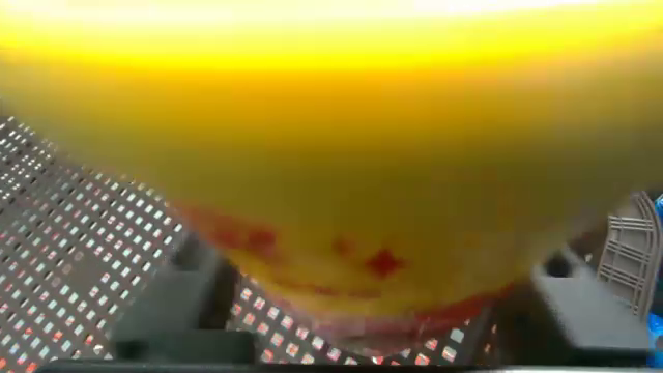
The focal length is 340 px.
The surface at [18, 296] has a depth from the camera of 258 millimetres.
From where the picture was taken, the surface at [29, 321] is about 247 millimetres away.
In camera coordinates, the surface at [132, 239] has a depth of 272 millimetres.
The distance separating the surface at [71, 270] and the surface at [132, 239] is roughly 50 millimetres.
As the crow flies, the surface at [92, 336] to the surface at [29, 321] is 55 millimetres.
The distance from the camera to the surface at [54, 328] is 242 millimetres.
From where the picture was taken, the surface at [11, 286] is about 263 millimetres away.
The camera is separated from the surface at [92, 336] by 237 millimetres.
